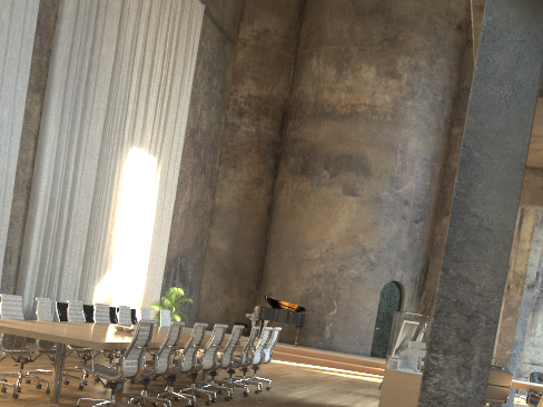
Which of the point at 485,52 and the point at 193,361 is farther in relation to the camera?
the point at 193,361

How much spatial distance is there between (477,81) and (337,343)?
21626 mm

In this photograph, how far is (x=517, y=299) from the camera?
20.1 meters

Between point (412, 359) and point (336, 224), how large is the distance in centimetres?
705

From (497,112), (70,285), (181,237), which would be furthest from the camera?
(181,237)

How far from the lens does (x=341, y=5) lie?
2957 cm

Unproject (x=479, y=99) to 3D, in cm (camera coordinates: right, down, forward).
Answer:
(141, -69, 698)

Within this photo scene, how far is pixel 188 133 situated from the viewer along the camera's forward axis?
26691mm

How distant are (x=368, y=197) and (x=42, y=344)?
1807cm

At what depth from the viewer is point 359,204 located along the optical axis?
28.5 meters

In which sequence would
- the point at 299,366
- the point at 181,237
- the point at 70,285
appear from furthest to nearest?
the point at 181,237 > the point at 299,366 > the point at 70,285

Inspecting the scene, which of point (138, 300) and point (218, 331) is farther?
point (138, 300)

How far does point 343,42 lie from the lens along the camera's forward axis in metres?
29.3

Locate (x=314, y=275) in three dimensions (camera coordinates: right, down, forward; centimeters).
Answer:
(124, 208, 2851)

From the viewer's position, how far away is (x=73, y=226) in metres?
19.8

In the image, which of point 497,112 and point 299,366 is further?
point 299,366

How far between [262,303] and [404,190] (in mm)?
5402

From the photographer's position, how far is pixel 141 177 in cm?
2325

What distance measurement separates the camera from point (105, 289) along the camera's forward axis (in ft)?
71.3

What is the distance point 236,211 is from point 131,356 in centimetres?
2043

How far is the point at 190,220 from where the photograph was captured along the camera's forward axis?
90.9 ft

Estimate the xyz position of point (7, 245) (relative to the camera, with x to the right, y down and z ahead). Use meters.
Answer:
(-4.75, 0.74, 17.52)

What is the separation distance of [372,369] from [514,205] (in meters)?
19.0
